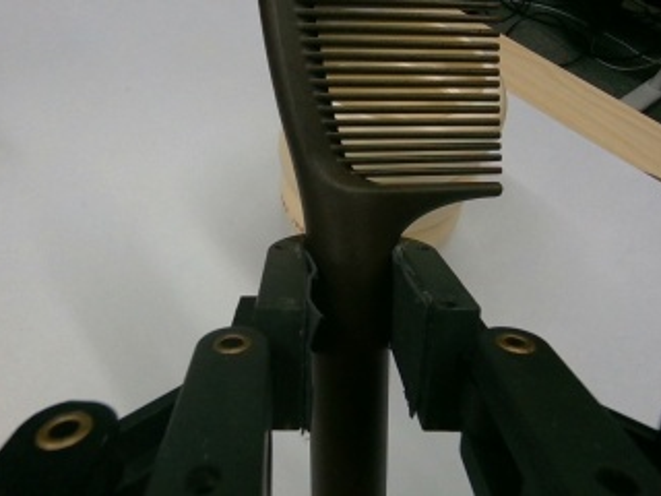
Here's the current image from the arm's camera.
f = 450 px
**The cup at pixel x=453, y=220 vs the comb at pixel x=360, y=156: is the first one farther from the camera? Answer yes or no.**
yes

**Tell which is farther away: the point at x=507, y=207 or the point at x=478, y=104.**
the point at x=507, y=207

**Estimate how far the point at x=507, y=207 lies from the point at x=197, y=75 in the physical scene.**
about 24.3 cm

